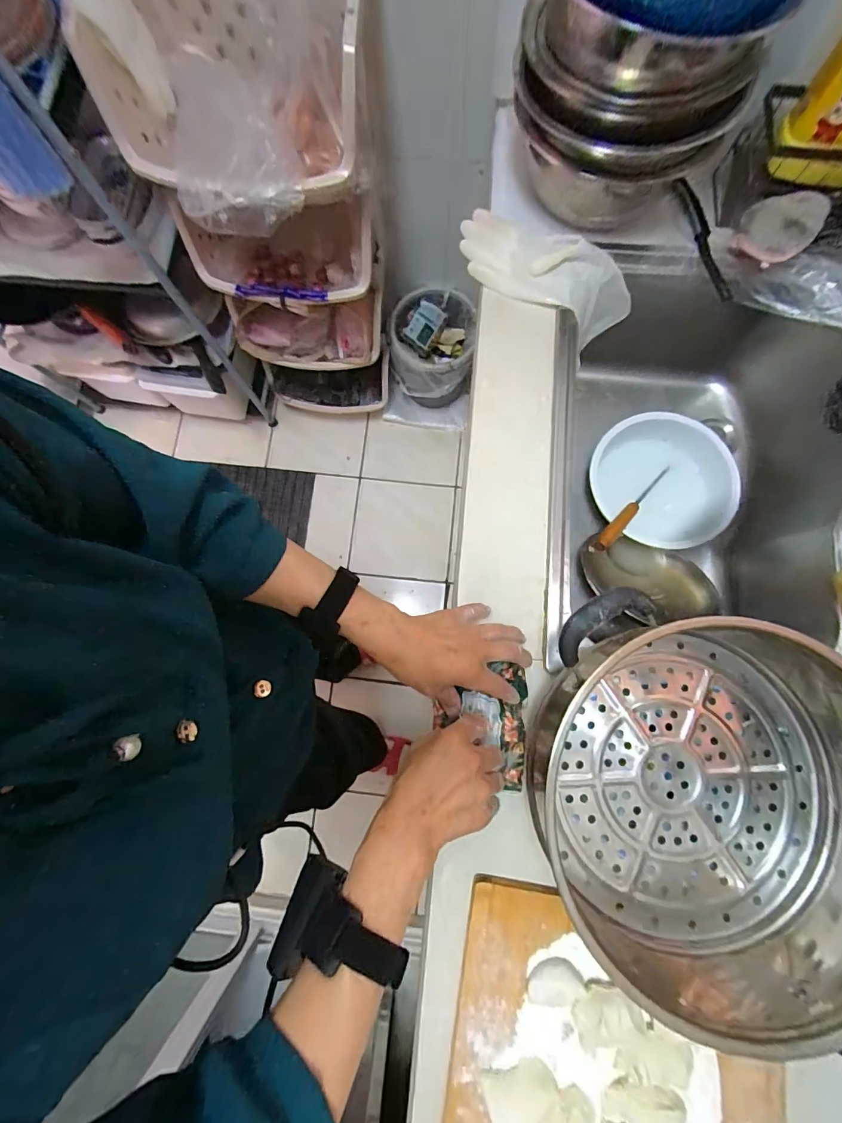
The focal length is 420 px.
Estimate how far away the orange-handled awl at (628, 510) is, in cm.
63.4
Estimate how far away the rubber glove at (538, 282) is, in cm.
60.5
